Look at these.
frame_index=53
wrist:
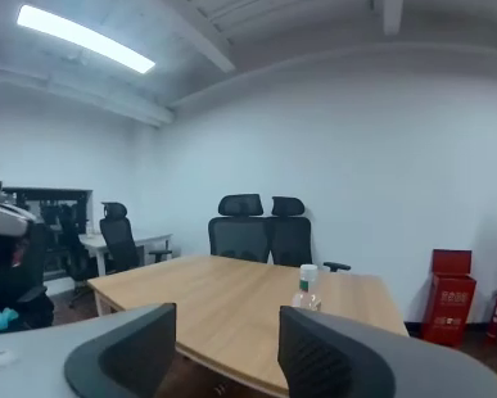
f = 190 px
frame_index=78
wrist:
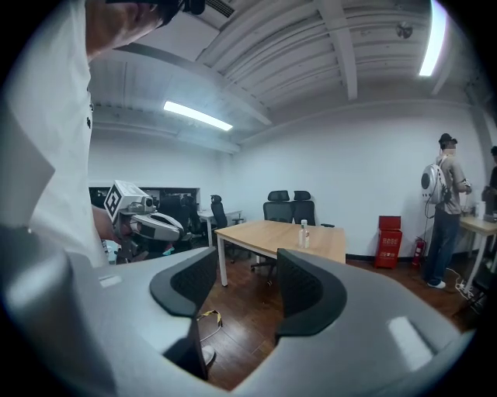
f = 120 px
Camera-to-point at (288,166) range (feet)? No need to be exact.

I'd say 6 feet.

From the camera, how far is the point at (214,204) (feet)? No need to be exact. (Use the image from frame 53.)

It's 6 feet away.

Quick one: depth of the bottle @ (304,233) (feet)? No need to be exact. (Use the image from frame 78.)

It's about 2 feet away.

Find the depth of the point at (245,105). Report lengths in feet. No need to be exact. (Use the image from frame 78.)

Looks like 4 feet.

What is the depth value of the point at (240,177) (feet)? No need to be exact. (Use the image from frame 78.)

I'd estimate 8 feet.

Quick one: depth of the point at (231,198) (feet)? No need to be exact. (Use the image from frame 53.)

The point at (231,198) sits about 4 feet away.

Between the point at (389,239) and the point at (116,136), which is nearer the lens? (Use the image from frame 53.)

Looks like the point at (389,239).

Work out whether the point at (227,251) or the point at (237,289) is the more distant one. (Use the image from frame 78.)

I'd go with the point at (227,251).

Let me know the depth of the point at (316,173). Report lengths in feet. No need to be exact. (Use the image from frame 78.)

Approximately 5 feet.

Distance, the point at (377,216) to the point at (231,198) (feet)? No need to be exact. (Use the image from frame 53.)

3 feet

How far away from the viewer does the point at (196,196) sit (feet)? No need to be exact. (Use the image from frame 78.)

I'd say 8 feet.

